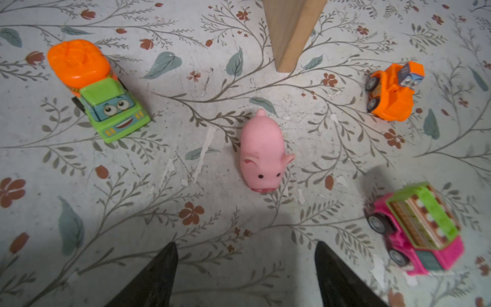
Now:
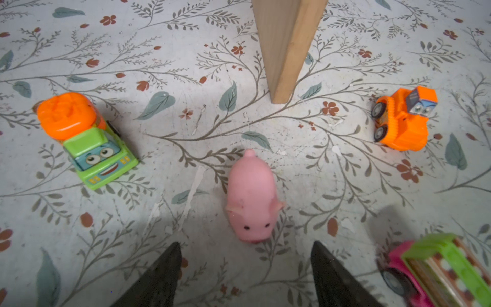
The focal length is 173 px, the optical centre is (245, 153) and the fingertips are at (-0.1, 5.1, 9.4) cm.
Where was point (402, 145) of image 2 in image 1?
[391, 115]
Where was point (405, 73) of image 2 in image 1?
[396, 52]
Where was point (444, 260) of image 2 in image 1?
[419, 199]
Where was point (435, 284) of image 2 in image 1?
[410, 218]
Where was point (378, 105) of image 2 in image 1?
[372, 79]
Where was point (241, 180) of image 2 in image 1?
[255, 135]
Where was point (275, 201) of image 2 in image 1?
[285, 155]
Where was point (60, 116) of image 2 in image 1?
[75, 62]
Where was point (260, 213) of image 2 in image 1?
[273, 164]
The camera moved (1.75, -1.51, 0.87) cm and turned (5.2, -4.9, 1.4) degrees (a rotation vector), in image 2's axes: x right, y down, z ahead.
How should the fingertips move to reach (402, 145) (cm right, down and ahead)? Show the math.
Same point in image 1: (391, 115)
Lens distortion: small, but non-square pixels can throw off triangulation
Depth ≈ 13.1 cm
Right of the camera = (x - centre x) · depth / focal length = (402 - 245) · 13.1 / 173 = 11.9 cm
Down from the camera = (y - centre y) · depth / focal length = (145 - 153) · 13.1 / 173 = -0.6 cm
Offset = (right, down, depth) - fingertips = (11.9, -0.6, 13.1) - (-0.1, 5.1, 9.4) = (12.0, -5.7, 3.7) cm
If I closed now, would that point be between the fingertips? no
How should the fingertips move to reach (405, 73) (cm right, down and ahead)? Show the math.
Same point in image 1: (396, 52)
Lens distortion: small, but non-square pixels can throw off triangulation
Depth ≈ 17.9 cm
Right of the camera ≈ 16.6 cm
Down from the camera ≈ -7.8 cm
Offset = (right, down, depth) - fingertips = (16.6, -7.8, 17.9) - (-0.1, 5.1, 9.4) = (16.7, -12.9, 8.5) cm
If I closed now, would that point be between the fingertips? no
